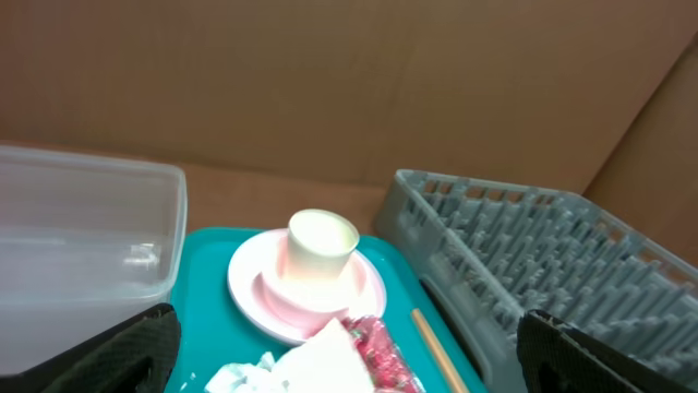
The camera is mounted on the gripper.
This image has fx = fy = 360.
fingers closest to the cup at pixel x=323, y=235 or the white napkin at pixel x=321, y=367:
white napkin
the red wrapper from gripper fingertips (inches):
10.2
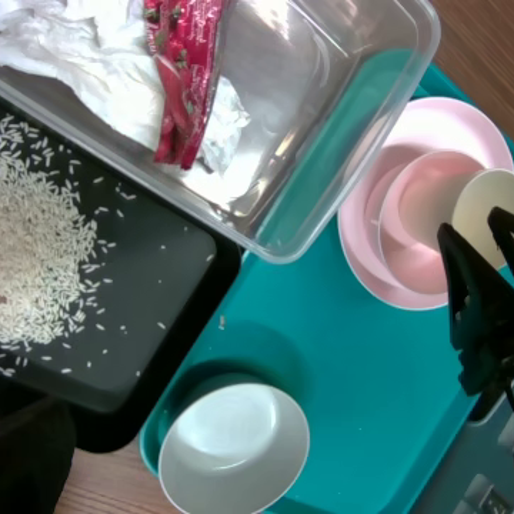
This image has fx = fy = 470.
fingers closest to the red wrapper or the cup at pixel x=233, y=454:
red wrapper
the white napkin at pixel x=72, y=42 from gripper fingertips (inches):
10.9
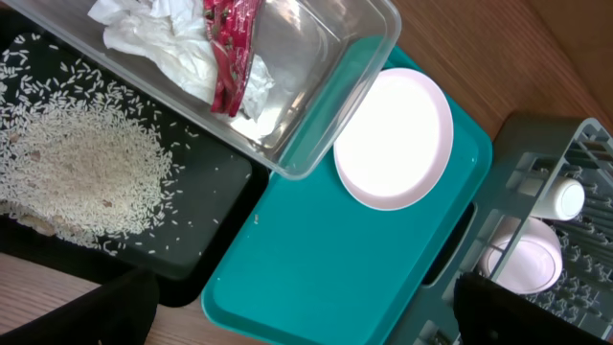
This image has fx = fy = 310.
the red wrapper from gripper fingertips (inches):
10.6
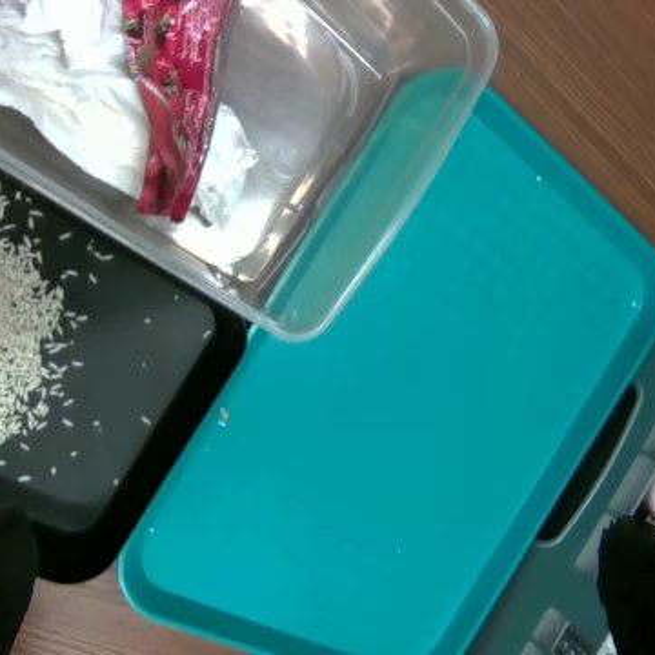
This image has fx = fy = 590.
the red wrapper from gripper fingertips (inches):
10.6
